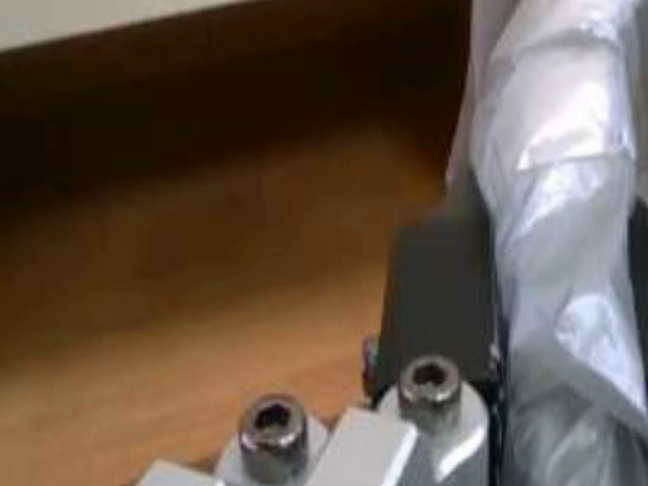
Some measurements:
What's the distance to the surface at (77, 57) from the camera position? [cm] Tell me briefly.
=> Somewhere near 64.6 cm.
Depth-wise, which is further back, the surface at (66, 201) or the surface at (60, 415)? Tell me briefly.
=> My answer is the surface at (66, 201).
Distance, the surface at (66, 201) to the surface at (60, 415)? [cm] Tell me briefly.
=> Around 14.3 cm.
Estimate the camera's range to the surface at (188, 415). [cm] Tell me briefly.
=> Depth: 47.0 cm.
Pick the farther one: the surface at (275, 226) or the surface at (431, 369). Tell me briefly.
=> The surface at (275, 226) is further away.
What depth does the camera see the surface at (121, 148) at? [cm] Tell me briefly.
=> That's 61.0 cm.
